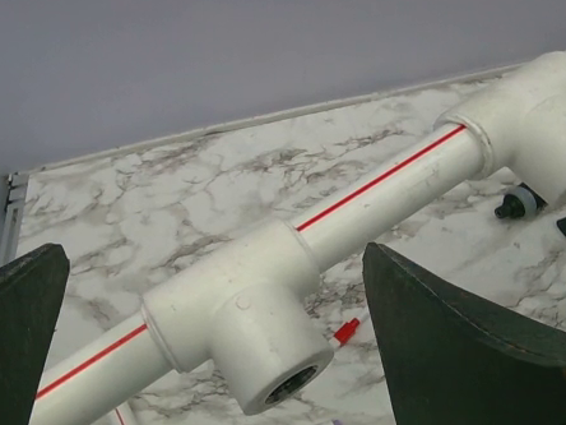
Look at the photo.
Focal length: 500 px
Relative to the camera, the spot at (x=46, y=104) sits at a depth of 69.3 cm.
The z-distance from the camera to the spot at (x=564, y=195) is 20.8 cm.
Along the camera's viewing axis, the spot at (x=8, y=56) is 61.9 cm out.
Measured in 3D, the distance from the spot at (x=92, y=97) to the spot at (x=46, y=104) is 6.8 cm.
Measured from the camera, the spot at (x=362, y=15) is 67.8 cm away.
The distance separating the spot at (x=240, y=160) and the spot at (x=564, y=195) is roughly 56.2 cm.
